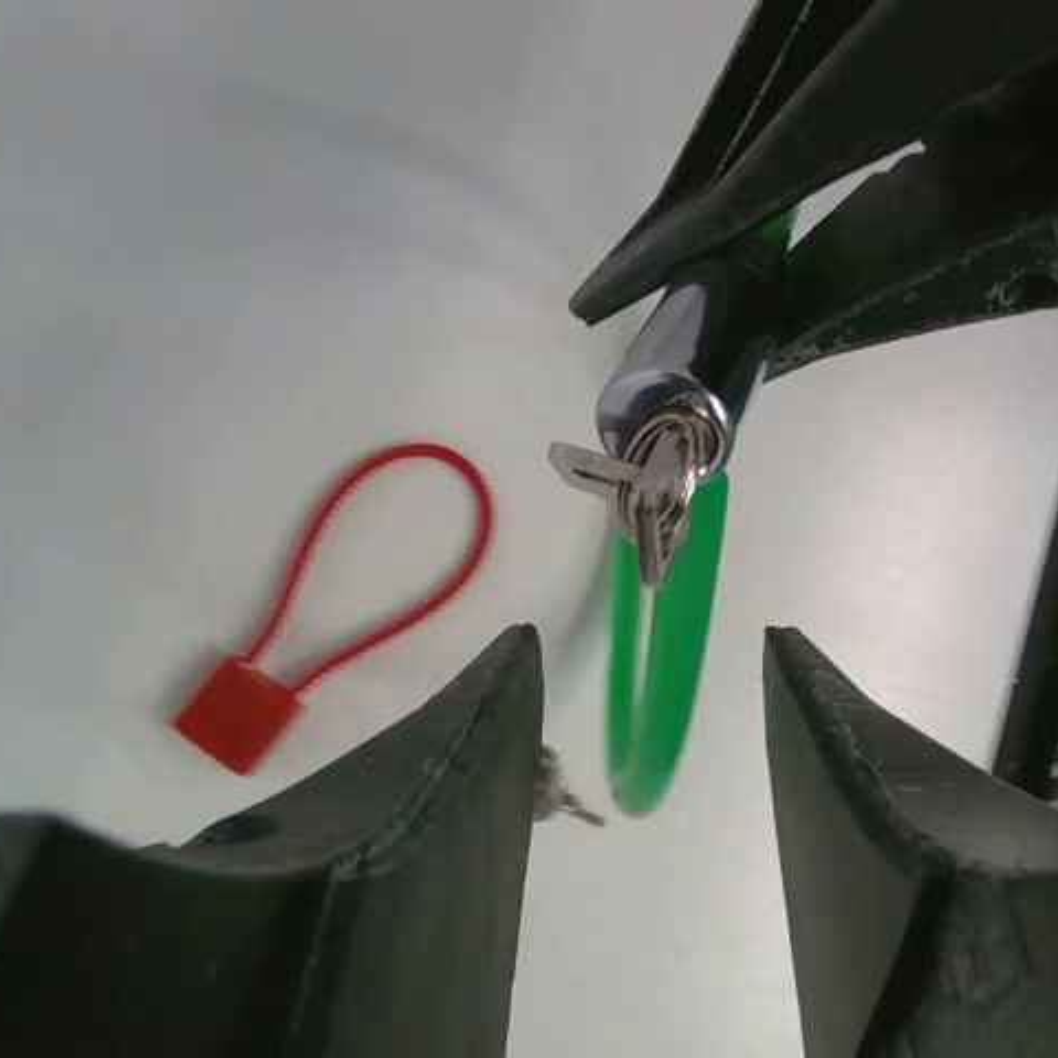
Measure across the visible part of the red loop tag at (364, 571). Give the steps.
Real size ~ 14.0 cm
Endpoints: (194, 742), (470, 466)
Apparent size = sqrt((470 - 194)**2 + (742 - 466)**2) = 390 px
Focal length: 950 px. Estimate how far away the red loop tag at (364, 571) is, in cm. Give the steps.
Depth = focal length * real size / apparent size = 950 * 14.0 / 390 = 34.1 cm
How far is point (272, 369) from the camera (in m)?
0.361
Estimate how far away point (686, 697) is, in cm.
21.0
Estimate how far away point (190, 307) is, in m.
0.358
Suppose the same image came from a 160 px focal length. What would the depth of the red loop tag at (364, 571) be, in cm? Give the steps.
Depth = focal length * real size / apparent size = 160 * 14.0 / 390 = 5.7 cm
